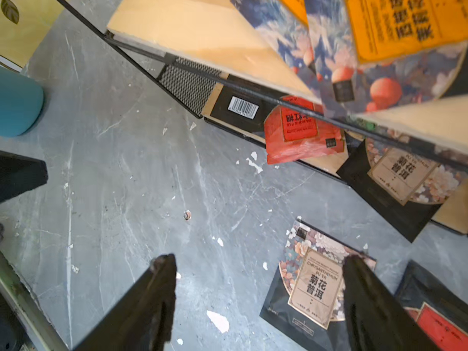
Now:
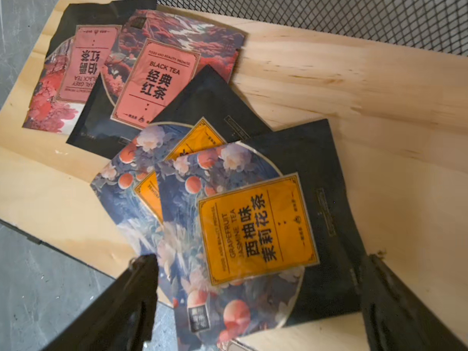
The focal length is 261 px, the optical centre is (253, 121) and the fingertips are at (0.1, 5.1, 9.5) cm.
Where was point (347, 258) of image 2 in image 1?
out of view
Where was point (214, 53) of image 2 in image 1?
out of view
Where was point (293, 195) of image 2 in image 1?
out of view
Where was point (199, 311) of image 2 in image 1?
[344, 85]
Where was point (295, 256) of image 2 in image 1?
[457, 33]
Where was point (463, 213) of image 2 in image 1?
out of view
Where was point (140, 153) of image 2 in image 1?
out of view
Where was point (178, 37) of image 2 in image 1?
out of view
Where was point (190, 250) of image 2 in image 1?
[335, 33]
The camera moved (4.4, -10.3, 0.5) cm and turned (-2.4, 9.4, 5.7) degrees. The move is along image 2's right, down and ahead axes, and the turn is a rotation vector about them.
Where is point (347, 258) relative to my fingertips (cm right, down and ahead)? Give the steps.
Same point in image 1: out of view, so can't triangulate
Depth by eye ≈ 11.3 cm
Right of the camera ≈ 4.1 cm
Down from the camera ≈ 5.6 cm
Offset = (right, down, depth) - fingertips = (4.1, 5.6, 11.3) - (0.1, 5.1, 9.5) = (4.0, 0.5, 1.8) cm
Is that point where the fingertips would close? maybe
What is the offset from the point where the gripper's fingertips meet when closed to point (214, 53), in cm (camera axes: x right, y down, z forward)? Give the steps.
Same point in image 1: out of view, so can't triangulate
Depth by eye ≈ 15.0 cm
Right of the camera ≈ -2.2 cm
Down from the camera ≈ -3.6 cm
Offset = (right, down, depth) - fingertips = (-2.2, -3.6, 15.0) - (0.1, 5.1, 9.5) = (-2.3, -8.7, 5.5) cm
Is that point where the fingertips would close? no
